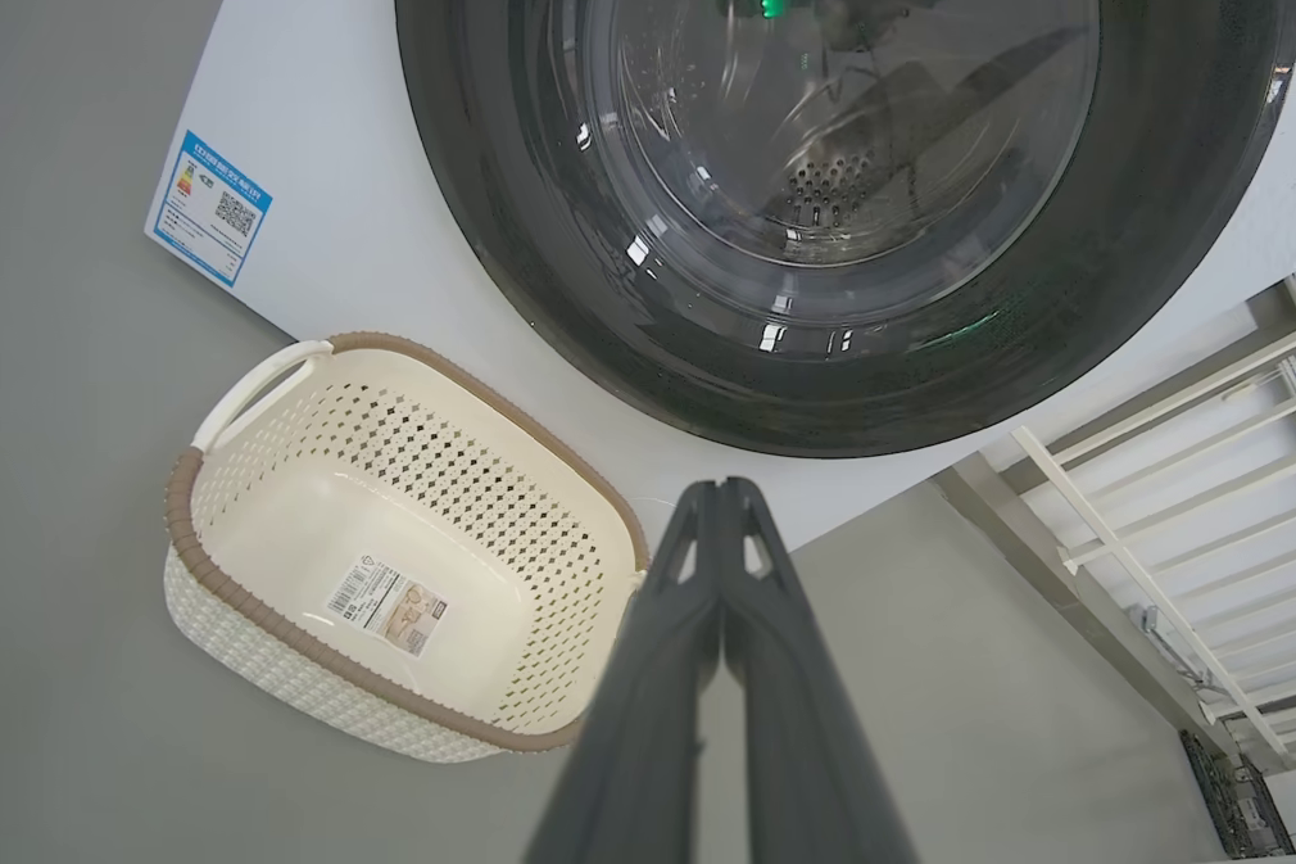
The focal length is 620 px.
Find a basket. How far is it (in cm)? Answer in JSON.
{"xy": [406, 564], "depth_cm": 48.2}
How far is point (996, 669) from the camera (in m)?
1.179
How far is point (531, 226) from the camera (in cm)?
38.2
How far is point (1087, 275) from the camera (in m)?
0.361
